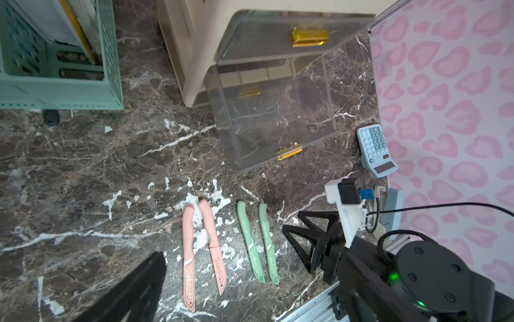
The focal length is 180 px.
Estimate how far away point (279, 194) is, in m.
0.41
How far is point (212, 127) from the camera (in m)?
0.35
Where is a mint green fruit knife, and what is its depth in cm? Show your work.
Location: (263, 217)
Edge pixels: (261, 202), (275, 283)
Size in pixels = √((275 - 261)² + (283 - 202)²) = 82 px
True size ≈ 16.9 cm
Distance from the camera = focal length · true size / size in pixels = 180 · 16.9 / 82 = 37.1 cm
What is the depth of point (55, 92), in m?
0.21
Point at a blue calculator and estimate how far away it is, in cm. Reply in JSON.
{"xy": [377, 161], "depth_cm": 54.3}
